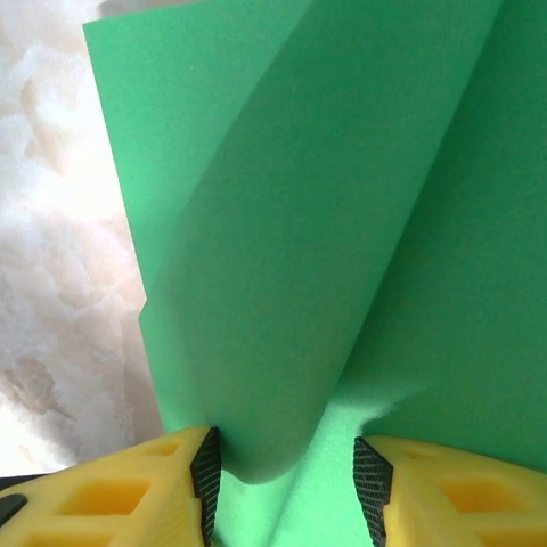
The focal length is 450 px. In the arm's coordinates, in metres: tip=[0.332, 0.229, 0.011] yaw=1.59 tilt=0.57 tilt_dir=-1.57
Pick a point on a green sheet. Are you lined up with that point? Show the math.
Green sheet: at (390, 199)
Spot straight below the gripper: (298, 444)
Error right in the picture ≈ 0.014 m
Error up in the picture ≈ 0.053 m
Picture right, in the arm's axes = (cos(yaw), sin(yaw)) = (cos(1.59), sin(1.59)) = (-0.019, 1.000)
Picture up, in the arm's axes = (-sin(yaw), cos(yaw)) = (-1.000, -0.019)
Move = error right * picture right + error up * picture up = 0.014 * (-0.019, 1.000) + 0.053 * (-1.000, -0.019) = (-0.053, 0.013) m
Target = tip + move = (0.332, 0.229) + (-0.053, 0.013) = (0.279, 0.242) m
Distance to move = sqrt((-0.053)^2 + 0.013^2) = 0.055 m
Lined up (within 0.02 m)? 0.055 >= 0.02, so no
